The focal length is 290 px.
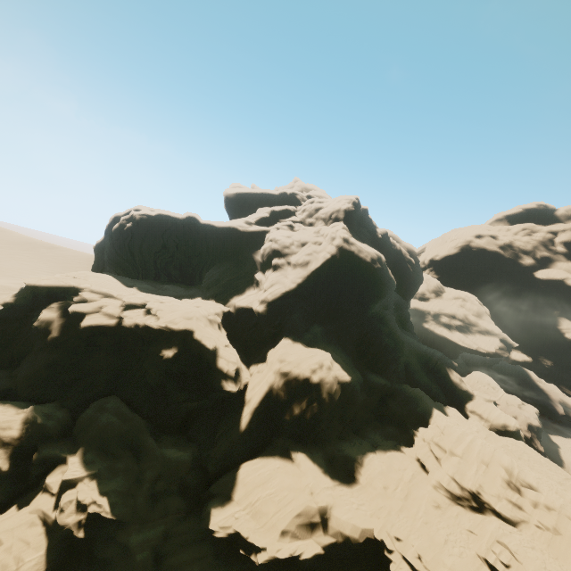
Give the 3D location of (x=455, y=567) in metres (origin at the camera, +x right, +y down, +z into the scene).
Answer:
(10.45, 17.35, 17.55)

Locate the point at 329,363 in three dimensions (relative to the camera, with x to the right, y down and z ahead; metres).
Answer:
(4.73, 8.37, 30.61)

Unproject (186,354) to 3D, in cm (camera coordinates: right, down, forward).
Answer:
(-936, 651, 2686)

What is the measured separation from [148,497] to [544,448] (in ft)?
237

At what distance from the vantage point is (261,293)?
3900 cm

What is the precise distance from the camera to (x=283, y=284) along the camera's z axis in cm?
3906

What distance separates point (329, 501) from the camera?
21.5 metres

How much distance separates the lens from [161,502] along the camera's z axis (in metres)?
22.0

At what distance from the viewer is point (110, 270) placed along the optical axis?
52.8 meters

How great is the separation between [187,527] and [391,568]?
1437 cm

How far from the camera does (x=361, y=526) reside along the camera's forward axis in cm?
2034

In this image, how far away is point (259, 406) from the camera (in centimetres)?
2758

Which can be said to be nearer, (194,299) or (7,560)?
(7,560)

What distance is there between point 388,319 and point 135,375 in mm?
34778

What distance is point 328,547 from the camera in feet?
64.5

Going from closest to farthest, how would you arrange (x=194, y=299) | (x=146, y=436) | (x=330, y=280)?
(x=146, y=436) < (x=194, y=299) < (x=330, y=280)

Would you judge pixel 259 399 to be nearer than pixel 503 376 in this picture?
Yes

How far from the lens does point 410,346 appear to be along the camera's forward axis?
158ft

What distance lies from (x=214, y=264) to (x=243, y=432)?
96.1 feet

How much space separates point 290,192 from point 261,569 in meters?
58.8

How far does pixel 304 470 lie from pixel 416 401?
1806cm

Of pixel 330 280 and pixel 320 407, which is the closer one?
pixel 320 407

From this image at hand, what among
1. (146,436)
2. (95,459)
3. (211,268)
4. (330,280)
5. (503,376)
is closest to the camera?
(95,459)
